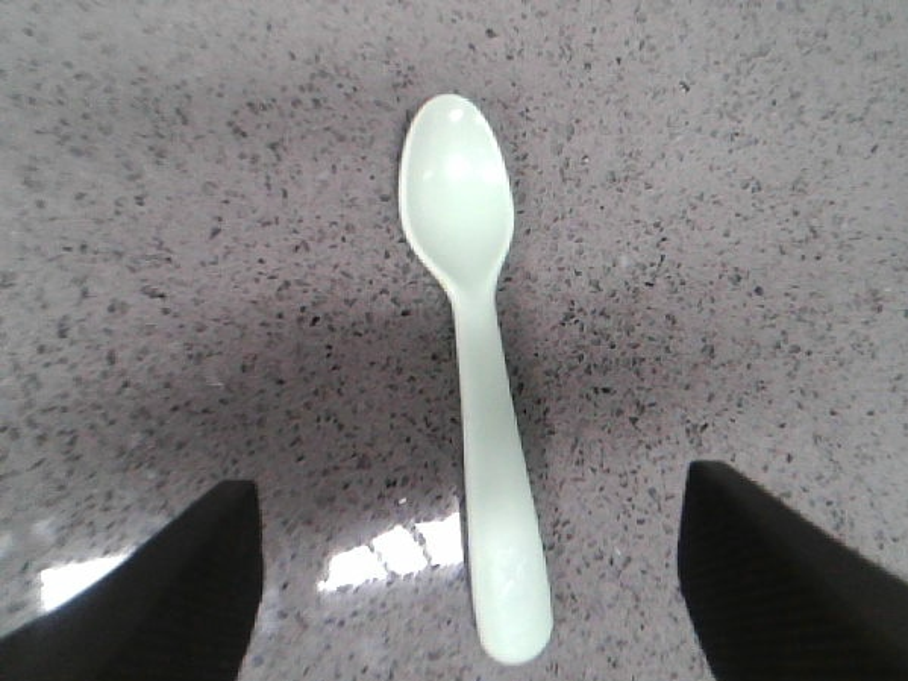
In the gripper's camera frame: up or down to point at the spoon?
up
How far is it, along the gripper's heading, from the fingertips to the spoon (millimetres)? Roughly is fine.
111mm
